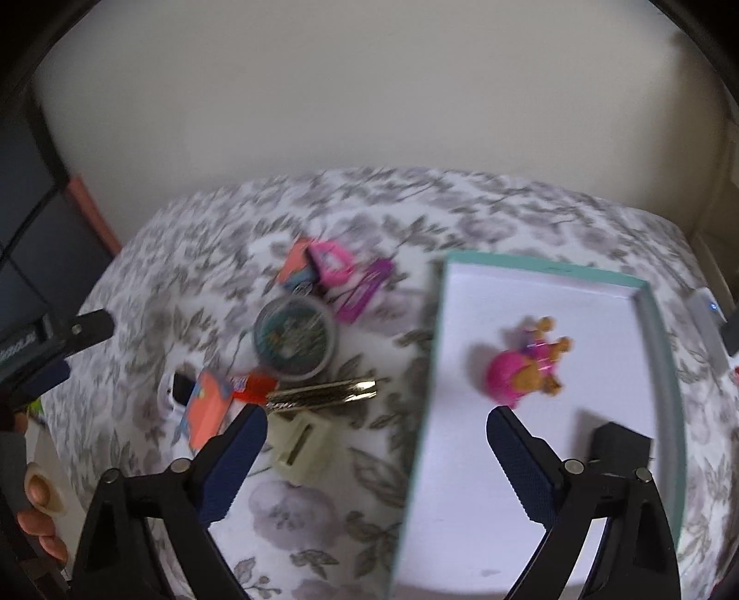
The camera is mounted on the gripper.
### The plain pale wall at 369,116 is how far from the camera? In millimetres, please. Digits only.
376

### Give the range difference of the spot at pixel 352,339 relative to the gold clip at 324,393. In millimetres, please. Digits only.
54

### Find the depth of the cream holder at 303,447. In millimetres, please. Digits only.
176

